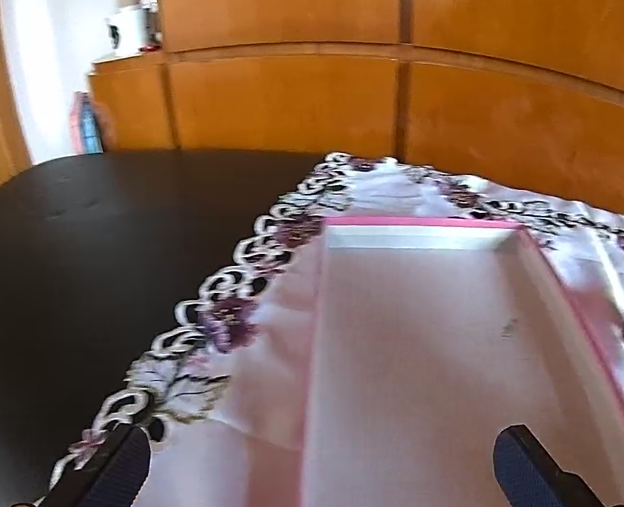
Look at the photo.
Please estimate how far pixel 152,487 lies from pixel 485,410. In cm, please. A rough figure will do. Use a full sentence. In the real scene, pixel 152,487 and pixel 485,410 are separated by 20cm, point to point.
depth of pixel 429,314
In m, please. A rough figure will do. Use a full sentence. Pixel 429,314 lies at roughly 0.30m from the camera.
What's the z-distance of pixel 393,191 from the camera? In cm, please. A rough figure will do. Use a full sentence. Pixel 393,191 appears at a camera distance of 47cm.
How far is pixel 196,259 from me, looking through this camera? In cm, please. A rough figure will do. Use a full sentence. The camera is separated from pixel 196,259 by 38cm.
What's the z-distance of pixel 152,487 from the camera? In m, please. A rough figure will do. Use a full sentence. The distance from the camera to pixel 152,487 is 0.19m.
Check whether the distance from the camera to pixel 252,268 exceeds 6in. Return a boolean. True
